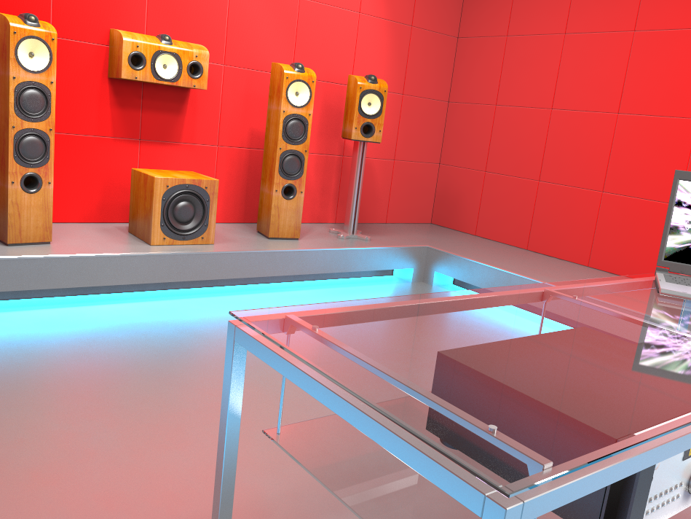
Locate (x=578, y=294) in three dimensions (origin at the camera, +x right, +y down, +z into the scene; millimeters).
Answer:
(506, 77, 1399)

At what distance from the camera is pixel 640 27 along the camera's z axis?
12.9 ft

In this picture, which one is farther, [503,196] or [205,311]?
[503,196]

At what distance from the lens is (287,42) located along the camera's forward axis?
13.9 ft

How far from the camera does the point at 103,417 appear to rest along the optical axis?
2.04 meters

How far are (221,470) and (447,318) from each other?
1.46ft

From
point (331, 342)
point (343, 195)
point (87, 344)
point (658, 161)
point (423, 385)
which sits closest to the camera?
point (423, 385)

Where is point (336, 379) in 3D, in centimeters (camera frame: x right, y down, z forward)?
(-1, 15, 78)

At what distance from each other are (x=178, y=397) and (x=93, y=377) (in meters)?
0.34

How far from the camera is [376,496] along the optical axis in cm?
93

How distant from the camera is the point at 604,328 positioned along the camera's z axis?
3.80 feet

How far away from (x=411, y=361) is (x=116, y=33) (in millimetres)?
3220

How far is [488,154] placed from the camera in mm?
4915

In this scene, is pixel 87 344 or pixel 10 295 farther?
pixel 10 295

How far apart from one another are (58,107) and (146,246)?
945mm

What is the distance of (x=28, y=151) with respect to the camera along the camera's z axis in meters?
2.97

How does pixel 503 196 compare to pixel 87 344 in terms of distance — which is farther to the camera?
pixel 503 196

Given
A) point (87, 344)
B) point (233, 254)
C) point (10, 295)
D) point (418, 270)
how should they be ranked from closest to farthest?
1. point (87, 344)
2. point (10, 295)
3. point (233, 254)
4. point (418, 270)

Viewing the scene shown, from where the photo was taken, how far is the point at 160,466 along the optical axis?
1811mm

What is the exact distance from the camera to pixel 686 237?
5.54 ft

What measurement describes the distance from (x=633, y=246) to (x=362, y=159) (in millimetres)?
1791

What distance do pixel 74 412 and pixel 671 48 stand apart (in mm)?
3705

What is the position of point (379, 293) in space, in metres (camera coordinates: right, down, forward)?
(0.21, 0.21, 3.96)
